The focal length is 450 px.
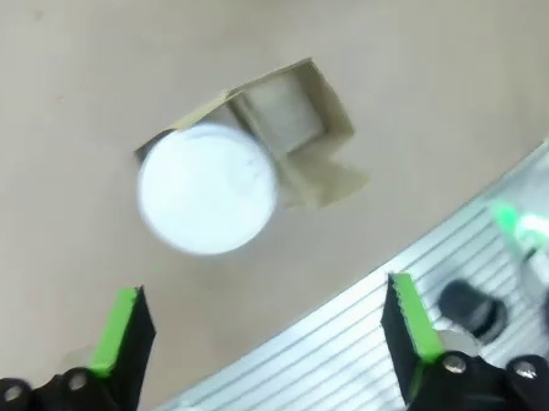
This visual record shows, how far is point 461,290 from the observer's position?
2.276 feet

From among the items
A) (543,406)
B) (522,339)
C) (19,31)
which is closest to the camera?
(543,406)

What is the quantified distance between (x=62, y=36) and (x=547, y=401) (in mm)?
487

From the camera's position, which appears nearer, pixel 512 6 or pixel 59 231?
pixel 59 231

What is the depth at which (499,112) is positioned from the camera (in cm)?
53.2

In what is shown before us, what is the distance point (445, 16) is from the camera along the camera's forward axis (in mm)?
493

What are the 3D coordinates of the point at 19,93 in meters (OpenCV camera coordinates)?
(-0.270, -0.115, 0.407)

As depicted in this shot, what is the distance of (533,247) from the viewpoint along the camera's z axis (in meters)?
0.721

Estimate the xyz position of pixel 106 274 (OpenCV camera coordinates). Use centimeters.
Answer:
(-18.3, 7.7, 45.9)

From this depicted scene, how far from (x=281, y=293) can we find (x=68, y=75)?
33.7 centimetres

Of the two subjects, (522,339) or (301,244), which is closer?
(301,244)

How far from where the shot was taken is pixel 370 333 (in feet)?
2.276

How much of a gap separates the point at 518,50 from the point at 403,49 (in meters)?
0.193

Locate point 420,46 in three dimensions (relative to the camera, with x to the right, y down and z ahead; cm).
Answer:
(17.7, -19.0, 49.3)

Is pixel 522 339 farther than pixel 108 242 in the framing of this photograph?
Yes

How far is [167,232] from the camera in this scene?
0.967ft

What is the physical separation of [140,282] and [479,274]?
0.576m

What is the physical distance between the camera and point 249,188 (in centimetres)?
29.6

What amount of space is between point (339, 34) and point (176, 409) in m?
0.584

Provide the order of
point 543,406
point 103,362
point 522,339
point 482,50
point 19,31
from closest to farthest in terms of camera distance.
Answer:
point 543,406
point 103,362
point 19,31
point 482,50
point 522,339

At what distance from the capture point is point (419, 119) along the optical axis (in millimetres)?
507

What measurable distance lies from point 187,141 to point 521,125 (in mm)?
481

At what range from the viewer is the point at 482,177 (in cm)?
54.0
